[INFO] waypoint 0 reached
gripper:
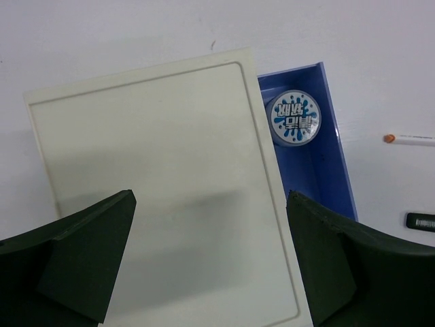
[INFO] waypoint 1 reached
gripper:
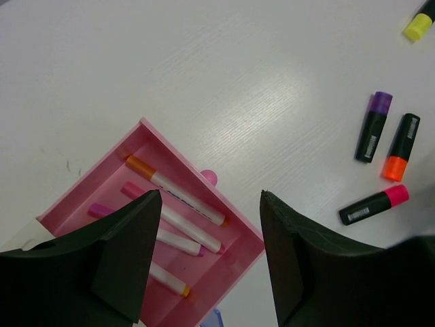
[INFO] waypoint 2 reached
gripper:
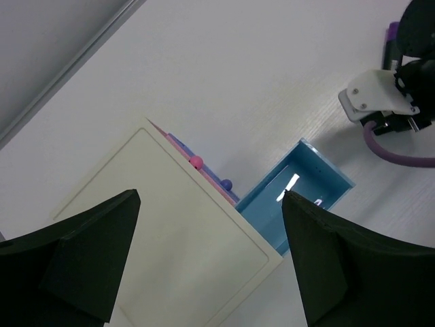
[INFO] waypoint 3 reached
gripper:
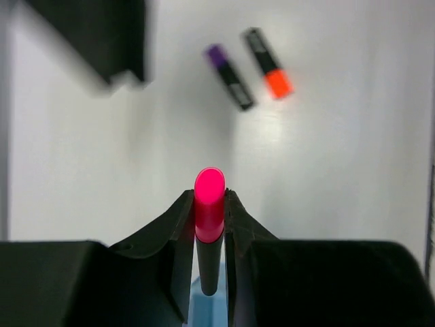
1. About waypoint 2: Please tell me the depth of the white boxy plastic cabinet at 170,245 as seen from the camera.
The depth is 290 millimeters.
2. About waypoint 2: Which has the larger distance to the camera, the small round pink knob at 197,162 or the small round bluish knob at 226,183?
The small round bluish knob is deeper.
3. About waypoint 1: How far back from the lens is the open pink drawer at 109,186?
Looks like 268 millimeters.
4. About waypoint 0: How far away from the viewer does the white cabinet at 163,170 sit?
Looks like 201 millimeters.
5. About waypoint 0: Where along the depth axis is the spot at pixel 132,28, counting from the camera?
The camera is 350 millimeters from the spot at pixel 132,28.
